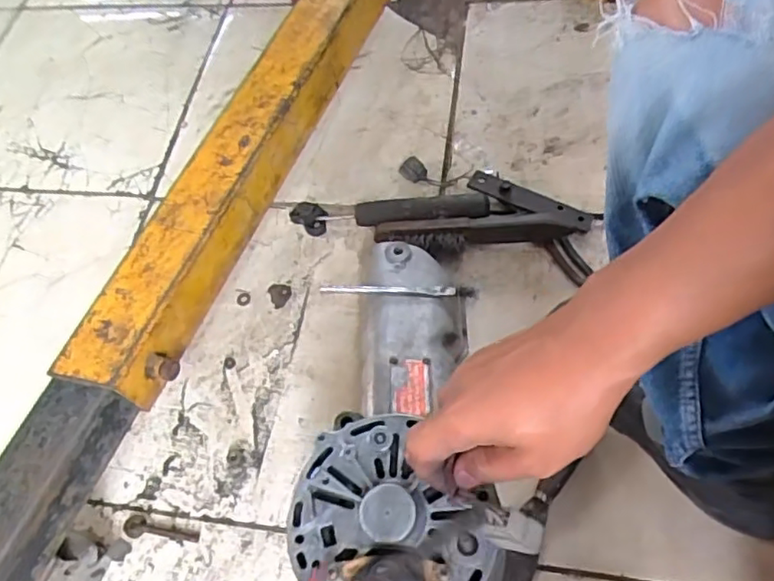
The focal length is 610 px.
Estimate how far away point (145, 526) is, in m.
0.618
